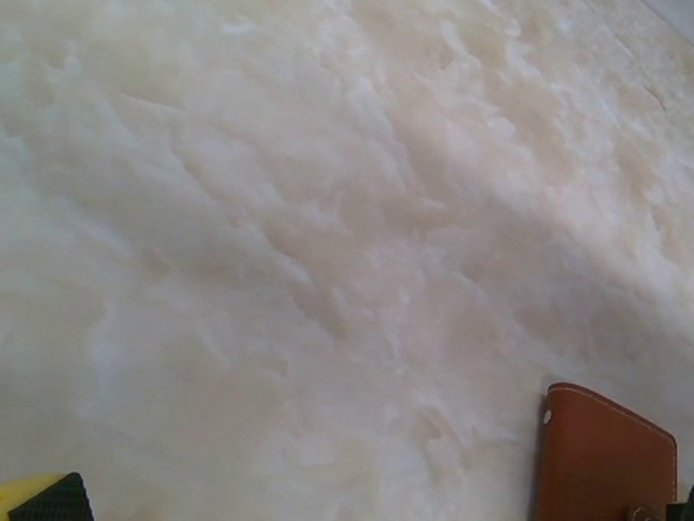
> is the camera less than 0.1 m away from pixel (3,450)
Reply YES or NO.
NO
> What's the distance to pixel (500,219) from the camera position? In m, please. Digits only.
0.310
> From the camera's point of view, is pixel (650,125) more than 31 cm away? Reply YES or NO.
YES
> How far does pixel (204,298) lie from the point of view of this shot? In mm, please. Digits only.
216
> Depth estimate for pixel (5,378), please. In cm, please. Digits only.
17.7
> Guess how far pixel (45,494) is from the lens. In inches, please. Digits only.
3.3
